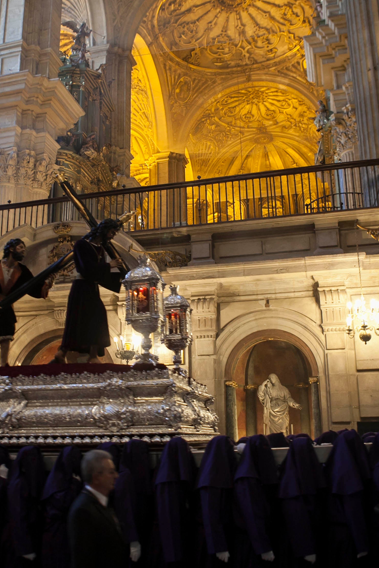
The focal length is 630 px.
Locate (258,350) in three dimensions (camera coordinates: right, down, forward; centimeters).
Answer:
(105, 103, 980)

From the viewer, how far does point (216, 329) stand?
9.64m

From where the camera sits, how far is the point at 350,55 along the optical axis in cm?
1126

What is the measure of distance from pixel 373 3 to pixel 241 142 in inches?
819

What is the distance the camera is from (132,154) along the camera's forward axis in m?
28.0

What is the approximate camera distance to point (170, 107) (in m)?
26.7

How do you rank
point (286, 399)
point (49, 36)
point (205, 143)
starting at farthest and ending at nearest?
point (205, 143) → point (49, 36) → point (286, 399)

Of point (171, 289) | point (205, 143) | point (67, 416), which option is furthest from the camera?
point (205, 143)

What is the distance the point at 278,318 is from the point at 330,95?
30.7 feet

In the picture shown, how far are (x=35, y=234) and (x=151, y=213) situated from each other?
18.7 ft

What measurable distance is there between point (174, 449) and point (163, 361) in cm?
552

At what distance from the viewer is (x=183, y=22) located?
24.2 metres

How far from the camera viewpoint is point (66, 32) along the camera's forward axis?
24.0 metres

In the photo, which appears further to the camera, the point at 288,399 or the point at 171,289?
the point at 288,399

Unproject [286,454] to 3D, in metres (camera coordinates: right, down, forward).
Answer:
(0.59, 1.04, 3.88)

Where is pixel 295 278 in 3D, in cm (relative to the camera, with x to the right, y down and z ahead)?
(155, -8, 937)

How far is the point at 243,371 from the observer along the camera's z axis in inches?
385

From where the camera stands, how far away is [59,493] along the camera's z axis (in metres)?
3.84

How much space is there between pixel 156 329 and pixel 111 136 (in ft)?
52.0

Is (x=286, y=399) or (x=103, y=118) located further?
(x=103, y=118)

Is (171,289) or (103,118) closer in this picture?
(171,289)

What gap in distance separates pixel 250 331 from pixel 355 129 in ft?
19.7

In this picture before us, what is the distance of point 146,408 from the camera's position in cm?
435
